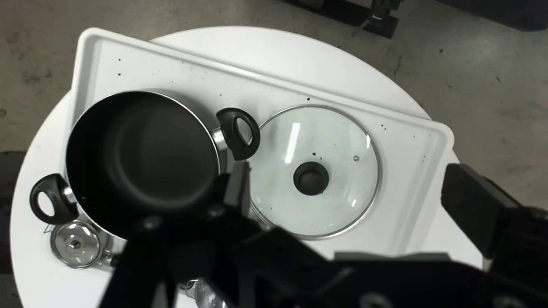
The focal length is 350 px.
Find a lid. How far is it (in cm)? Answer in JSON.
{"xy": [77, 246], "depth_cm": 68.1}
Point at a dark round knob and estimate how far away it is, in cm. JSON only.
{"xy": [310, 177], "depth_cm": 60.6}
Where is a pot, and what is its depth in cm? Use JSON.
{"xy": [150, 142], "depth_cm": 65.7}
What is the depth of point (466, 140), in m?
1.34
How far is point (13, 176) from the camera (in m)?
1.14
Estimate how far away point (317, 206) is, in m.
0.65
